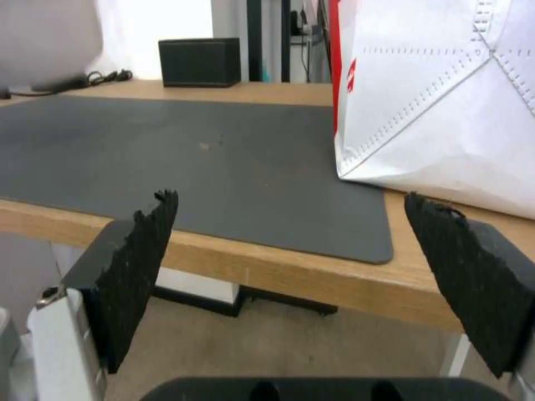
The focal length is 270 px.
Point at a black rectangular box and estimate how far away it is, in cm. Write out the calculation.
Position in the image: (192, 62)
Edge pixels: (161, 64), (239, 62)
Span in the image = √((239 − 161)² + (64 − 62)²) = 78 px
Real span ≈ 22.2 cm
Distance from the camera = focal length × real span ÷ span in the image = 270 × 22.2 ÷ 78 = 76.8 cm
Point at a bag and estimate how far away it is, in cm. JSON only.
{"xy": [433, 77], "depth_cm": 21.2}
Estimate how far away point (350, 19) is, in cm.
24.1
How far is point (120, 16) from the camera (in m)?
0.888
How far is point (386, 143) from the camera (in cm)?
24.1
